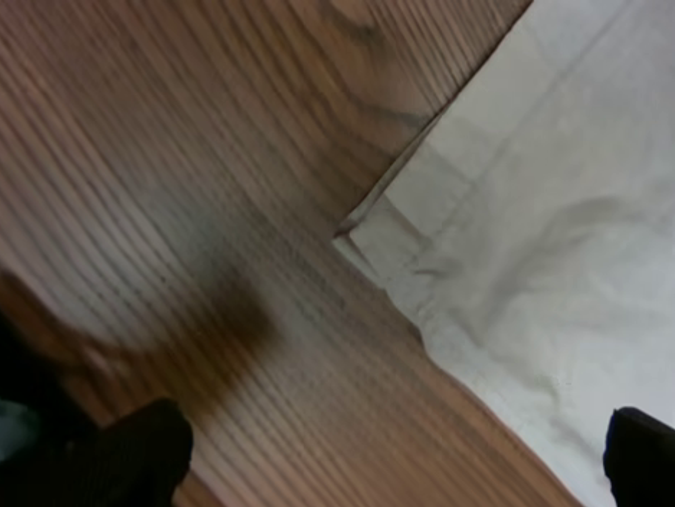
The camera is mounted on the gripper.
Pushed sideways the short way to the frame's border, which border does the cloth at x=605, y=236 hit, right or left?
Right
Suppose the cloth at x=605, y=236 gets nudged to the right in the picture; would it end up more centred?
No
